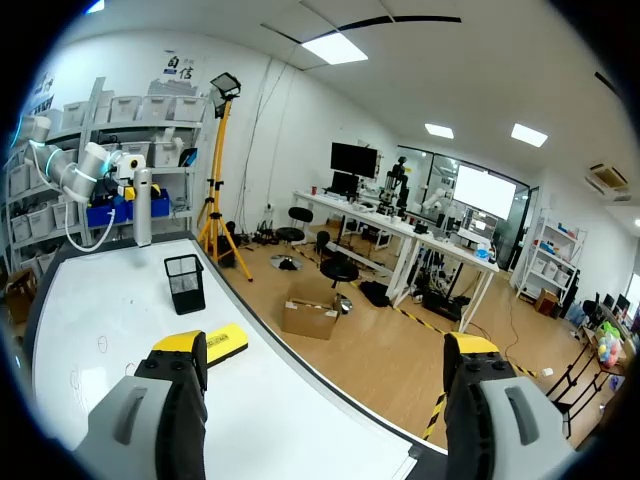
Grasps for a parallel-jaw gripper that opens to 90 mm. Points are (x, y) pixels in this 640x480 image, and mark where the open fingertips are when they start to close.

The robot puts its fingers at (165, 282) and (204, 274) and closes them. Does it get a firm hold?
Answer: Yes

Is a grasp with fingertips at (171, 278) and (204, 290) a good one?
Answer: No

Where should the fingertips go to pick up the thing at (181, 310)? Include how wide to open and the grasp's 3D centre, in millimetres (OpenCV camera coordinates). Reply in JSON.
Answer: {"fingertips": [[164, 279], [203, 272]], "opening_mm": 90, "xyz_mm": [-293, 64, 362]}

